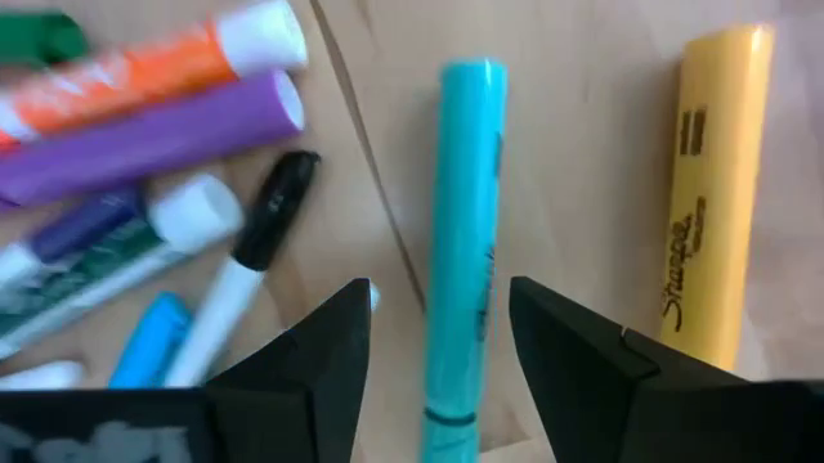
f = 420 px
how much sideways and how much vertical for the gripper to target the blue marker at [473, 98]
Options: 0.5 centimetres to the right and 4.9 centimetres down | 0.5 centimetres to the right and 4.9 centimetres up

0.5 centimetres to the right and 4.9 centimetres up

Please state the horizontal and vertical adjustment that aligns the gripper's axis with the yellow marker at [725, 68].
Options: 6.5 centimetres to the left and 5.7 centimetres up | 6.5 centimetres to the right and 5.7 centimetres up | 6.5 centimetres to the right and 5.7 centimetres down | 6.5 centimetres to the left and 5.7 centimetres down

6.5 centimetres to the right and 5.7 centimetres up

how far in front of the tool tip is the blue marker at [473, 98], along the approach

1.4 centimetres

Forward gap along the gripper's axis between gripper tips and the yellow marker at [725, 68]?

1.1 centimetres

